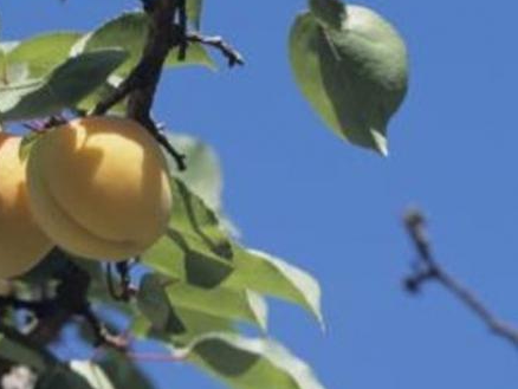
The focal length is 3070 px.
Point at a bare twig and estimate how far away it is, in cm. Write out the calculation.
Position in the image: (218, 46)
Opposite edges: (190, 32), (244, 62)
Apparent size = √((244 − 190)² + (62 − 32)²) = 62 px
Actual size ≈ 1.9 cm
Distance = focal length × actual size ÷ apparent size = 3070 × 1.9 ÷ 62 = 94.1 cm
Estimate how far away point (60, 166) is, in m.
0.920
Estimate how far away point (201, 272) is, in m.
1.011
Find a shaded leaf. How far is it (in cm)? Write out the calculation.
Position in the image: (350, 72)
Opposite edges: (317, 0), (387, 150)
Apparent size = √((387 − 317)² + (150 − 0)²) = 166 px
Actual size ≈ 5.3 cm
Distance = focal length × actual size ÷ apparent size = 3070 × 5.3 ÷ 166 = 98.0 cm
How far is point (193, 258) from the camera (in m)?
1.011
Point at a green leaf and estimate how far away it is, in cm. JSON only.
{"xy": [265, 376], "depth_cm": 116.4}
